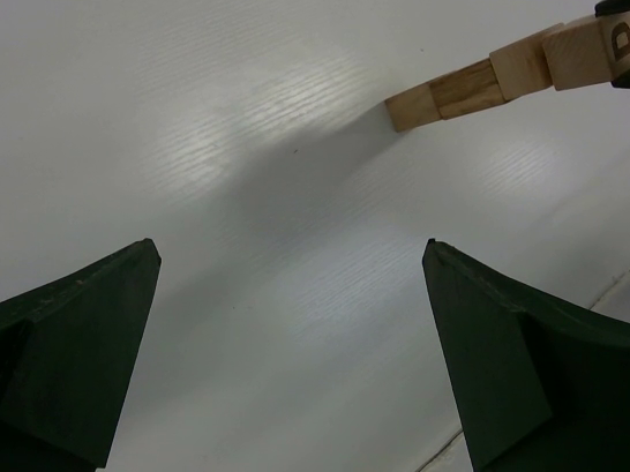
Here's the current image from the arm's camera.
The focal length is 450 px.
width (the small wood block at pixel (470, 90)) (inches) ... 1.1
